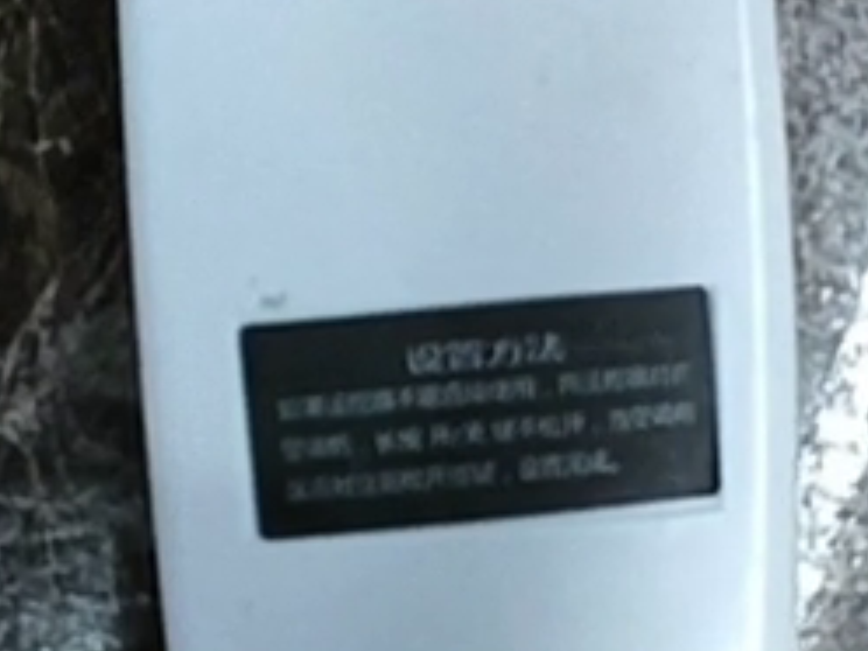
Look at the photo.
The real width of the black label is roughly 0.6 in.
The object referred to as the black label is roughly 1.4 in long.
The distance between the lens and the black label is 3.6 in.
